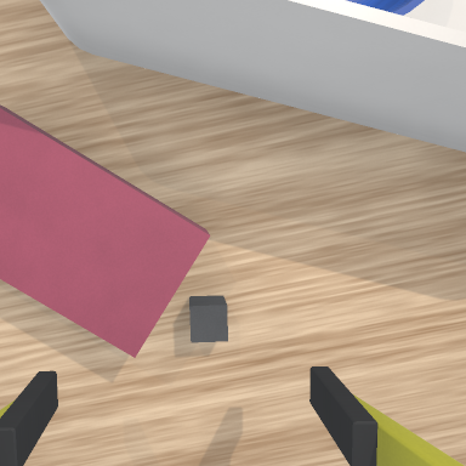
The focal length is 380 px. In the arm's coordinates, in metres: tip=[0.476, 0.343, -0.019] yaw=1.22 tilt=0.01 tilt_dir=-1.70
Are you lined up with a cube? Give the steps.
Cube: at (208, 318)
Spot straight below the gripper: (184, 334)
Error right in the image ≈ 0.012 m
Error up in the image ≈ 0.014 m
Image right, in the arm's axes = (cos(yaw), sin(yaw)) = (cos(1.22), sin(1.22)) = (0.344, 0.939)
Image up, in the arm's axes = (-sin(yaw), cos(yaw)) = (-0.939, 0.344)
Move = error right * image right + error up * image up = 0.012 * (0.344, 0.939) + 0.014 * (-0.939, 0.344) = (-0.009, 0.016) m
Target = tip + move = (0.476, 0.343) + (-0.009, 0.016) = (0.467, 0.359) m
Distance to move = sqrt((-0.009)^2 + 0.016^2) = 0.018 m
Lined up (within 0.02 m)? 0.018 < 0.02, so yes
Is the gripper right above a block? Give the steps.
Block: at (51, 222)
Spot straight below the gripper: (184, 334)
Error right in the image ≈ -0.054 m
Error up in the image ≈ 0.061 m
Image right, in the arm's axes = (cos(yaw), sin(yaw)) = (cos(1.22), sin(1.22)) = (0.344, 0.939)
Image up, in the arm's axes = (-sin(yaw), cos(yaw)) = (-0.939, 0.344)
Move = error right * image right + error up * image up = -0.054 * (0.344, 0.939) + 0.061 * (-0.939, 0.344) = (-0.076, -0.030) m
Target = tip + move = (0.476, 0.343) + (-0.076, -0.030) = (0.400, 0.313) m
Distance to move = sqrt((-0.076)^2 + (-0.030)^2) = 0.082 m
Lined up (within 0.02 m)? 0.082 >= 0.02, so no
